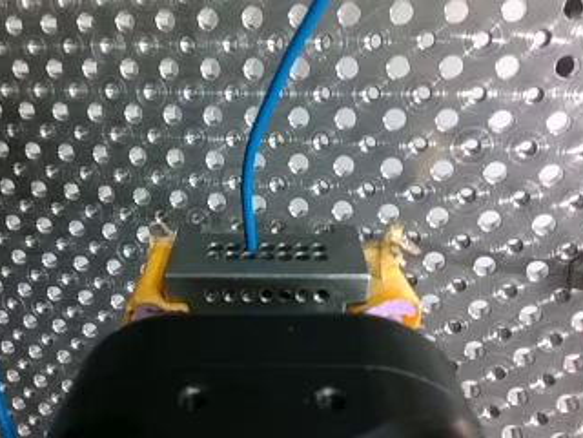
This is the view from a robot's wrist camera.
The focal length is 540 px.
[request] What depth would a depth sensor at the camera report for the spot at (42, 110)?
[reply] In camera coordinates, the spot at (42, 110) has a depth of 26.5cm.
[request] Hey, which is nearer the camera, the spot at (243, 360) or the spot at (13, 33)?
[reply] When the spot at (243, 360) and the spot at (13, 33) are compared by distance to the camera, the closer is the spot at (243, 360).
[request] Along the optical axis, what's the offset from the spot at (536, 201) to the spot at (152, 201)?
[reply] The extra depth of the spot at (152, 201) over the spot at (536, 201) is 4.4cm.
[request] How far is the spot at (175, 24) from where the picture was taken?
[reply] Seen from the camera, the spot at (175, 24) lies at a depth of 23.6cm.
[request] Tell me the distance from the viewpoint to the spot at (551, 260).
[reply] The z-distance from the camera to the spot at (551, 260) is 22.7cm.
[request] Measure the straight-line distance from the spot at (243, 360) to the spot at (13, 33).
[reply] The straight-line distance between the spot at (243, 360) and the spot at (13, 33) is 24.3cm.
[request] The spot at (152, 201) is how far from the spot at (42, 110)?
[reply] Between the spot at (42, 110) and the spot at (152, 201), the distance is 7.0cm.
